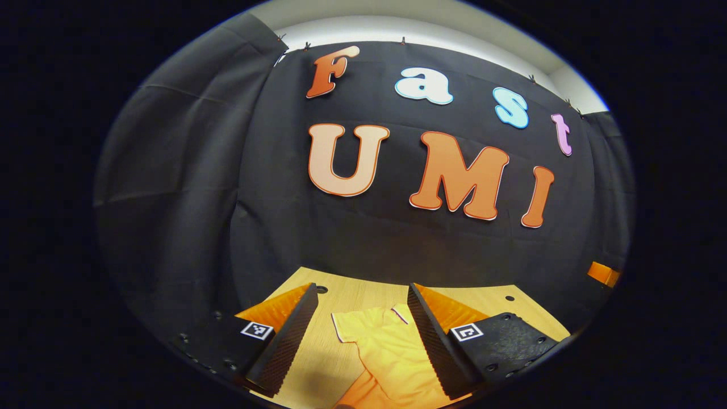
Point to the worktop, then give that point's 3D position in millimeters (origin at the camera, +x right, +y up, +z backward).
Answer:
(363,292), at (1, -372, -644)

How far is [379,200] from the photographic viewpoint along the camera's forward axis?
66.4cm

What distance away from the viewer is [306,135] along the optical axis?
66.8 centimetres

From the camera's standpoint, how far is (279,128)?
2.087 feet

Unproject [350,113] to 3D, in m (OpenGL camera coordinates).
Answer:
(-0.050, 0.424, -0.616)

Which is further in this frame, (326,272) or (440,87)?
(326,272)

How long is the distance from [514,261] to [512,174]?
1.590ft

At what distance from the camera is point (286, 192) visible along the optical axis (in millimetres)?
694

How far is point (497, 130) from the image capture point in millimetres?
521

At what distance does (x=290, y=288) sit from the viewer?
0.582 metres

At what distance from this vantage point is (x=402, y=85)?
1.830ft

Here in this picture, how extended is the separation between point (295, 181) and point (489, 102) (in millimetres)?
927

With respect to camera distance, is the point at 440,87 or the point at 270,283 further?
the point at 270,283

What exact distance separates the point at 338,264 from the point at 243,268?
456 millimetres

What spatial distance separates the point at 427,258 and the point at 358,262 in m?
0.287

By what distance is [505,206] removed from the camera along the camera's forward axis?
587 millimetres

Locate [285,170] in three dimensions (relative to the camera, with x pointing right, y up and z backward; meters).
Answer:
(-0.318, 0.178, -0.678)
